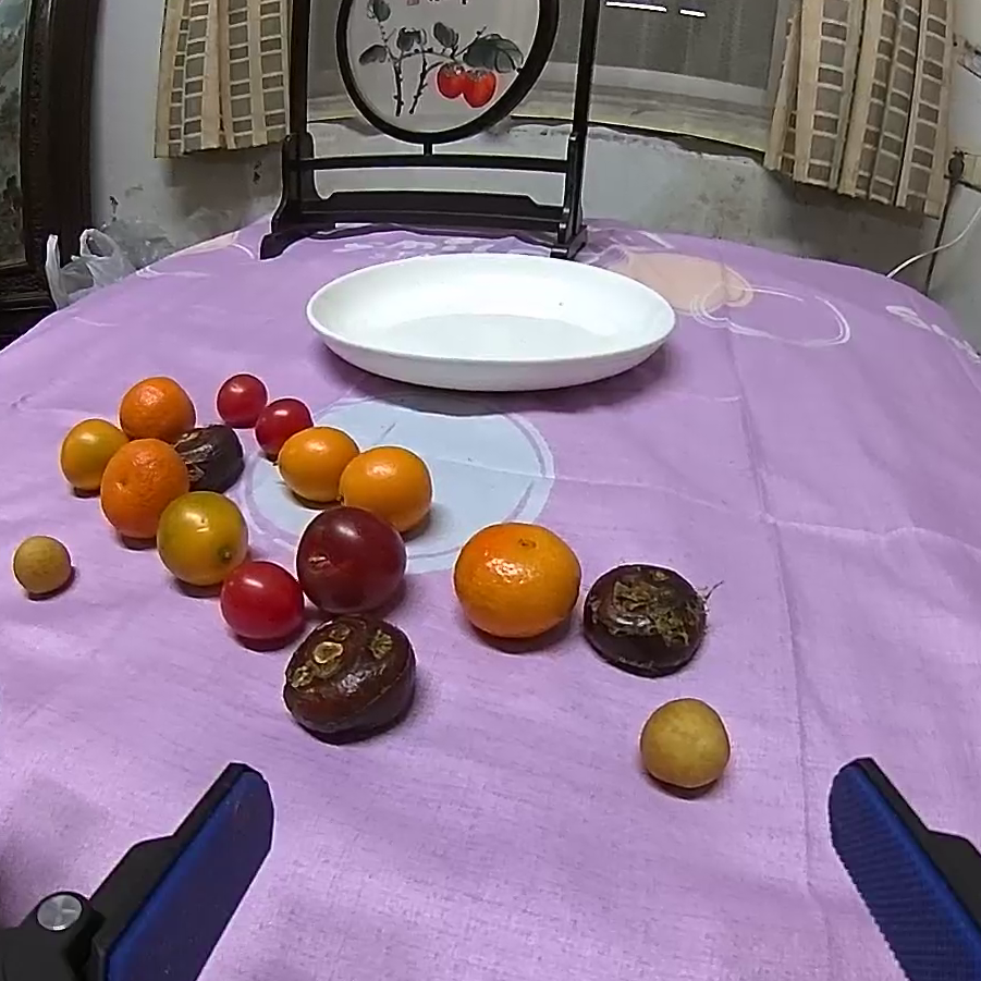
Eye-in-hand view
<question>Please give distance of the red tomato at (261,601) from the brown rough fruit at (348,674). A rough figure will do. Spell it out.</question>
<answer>Fifty-one millimetres.</answer>
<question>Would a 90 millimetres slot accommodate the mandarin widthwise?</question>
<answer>Yes.</answer>
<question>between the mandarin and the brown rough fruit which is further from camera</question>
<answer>The mandarin.</answer>
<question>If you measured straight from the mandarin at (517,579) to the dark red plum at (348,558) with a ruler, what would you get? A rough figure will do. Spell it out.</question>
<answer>Fifty-nine millimetres.</answer>
